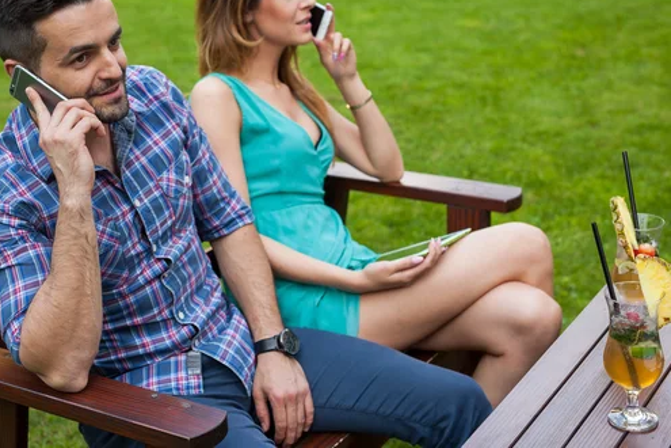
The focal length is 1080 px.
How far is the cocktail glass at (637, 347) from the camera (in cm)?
223.4
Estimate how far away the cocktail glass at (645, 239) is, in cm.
242.6
